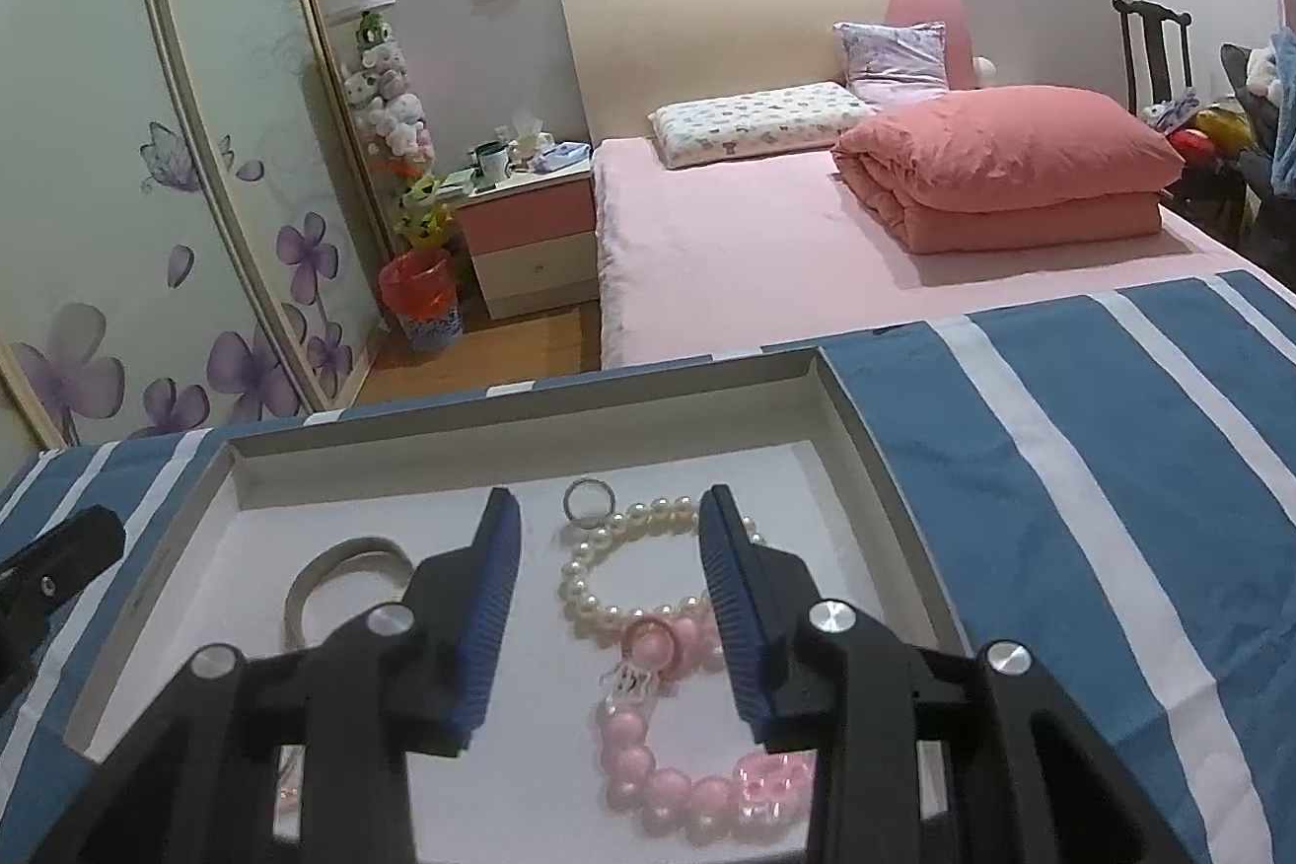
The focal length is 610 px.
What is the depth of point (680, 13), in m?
1.767
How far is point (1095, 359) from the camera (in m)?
0.253
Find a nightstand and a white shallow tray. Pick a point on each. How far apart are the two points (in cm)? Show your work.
Nightstand: pixel (527, 228), depth ~ 187.2 cm
White shallow tray: pixel (773, 428), depth ~ 26.5 cm
Gap in the image plane ~ 55.2 cm
Depth gap = 187.2 - 26.5 = 160.7 cm
Distance = sqrt(gap in the image plane**2 + depth gap**2) = sqrt(55.2**2 + 160.7**2) = 169.9 cm
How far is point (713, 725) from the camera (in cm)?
15.8
